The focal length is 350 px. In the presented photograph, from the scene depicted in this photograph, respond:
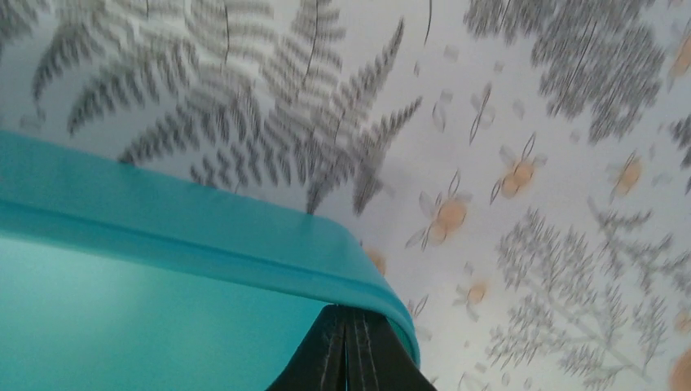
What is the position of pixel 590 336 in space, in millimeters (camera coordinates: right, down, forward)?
(131, 74, 186)

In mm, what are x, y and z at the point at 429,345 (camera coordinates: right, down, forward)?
(38, 68, 162)

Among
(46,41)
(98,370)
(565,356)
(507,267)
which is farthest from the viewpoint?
(565,356)

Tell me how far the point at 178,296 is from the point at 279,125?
0.07 metres

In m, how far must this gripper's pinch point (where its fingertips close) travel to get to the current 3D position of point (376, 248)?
0.05

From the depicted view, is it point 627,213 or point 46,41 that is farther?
point 627,213

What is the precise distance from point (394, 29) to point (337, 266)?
0.09 metres

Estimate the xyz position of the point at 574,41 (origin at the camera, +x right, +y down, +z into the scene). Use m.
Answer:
(0.093, -0.064, 0.141)

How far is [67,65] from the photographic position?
0.338ft

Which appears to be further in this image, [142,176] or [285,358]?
[285,358]

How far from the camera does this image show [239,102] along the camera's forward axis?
4.59 inches

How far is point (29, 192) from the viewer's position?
6.7 cm

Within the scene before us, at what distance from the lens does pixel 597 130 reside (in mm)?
154

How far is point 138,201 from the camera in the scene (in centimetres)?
8.2

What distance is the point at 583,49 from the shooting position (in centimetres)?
14.3

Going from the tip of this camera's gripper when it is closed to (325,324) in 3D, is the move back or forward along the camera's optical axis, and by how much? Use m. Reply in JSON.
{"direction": "back", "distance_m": 0.017}

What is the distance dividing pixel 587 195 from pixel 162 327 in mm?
188

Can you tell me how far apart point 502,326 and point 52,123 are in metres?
0.20

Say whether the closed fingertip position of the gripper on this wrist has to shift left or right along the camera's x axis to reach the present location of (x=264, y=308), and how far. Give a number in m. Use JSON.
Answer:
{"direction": "left", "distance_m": 0.032}

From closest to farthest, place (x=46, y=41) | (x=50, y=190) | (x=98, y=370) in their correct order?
(x=50, y=190), (x=46, y=41), (x=98, y=370)

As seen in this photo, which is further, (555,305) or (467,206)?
(555,305)

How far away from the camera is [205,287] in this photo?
122 millimetres

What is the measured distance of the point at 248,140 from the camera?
120 millimetres

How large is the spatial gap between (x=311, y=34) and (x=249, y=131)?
0.127 ft

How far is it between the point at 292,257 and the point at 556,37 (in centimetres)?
13.6

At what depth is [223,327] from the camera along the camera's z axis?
12.8 centimetres

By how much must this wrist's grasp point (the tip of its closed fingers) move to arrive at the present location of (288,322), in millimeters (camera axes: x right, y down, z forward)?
(-24, 13, 36)
